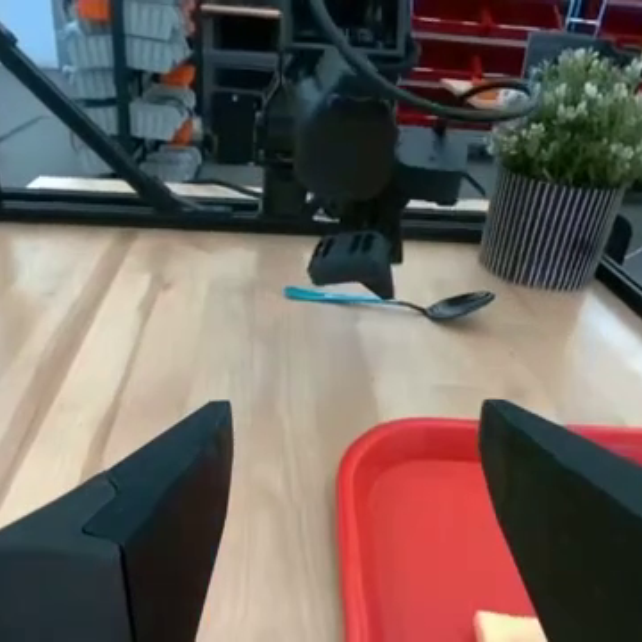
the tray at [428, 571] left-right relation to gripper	right
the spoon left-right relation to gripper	right
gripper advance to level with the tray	13.6 centimetres
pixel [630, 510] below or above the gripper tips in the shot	below
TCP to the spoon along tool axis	39.6 centimetres
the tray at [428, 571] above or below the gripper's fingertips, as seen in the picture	below
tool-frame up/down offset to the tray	16.8 centimetres down
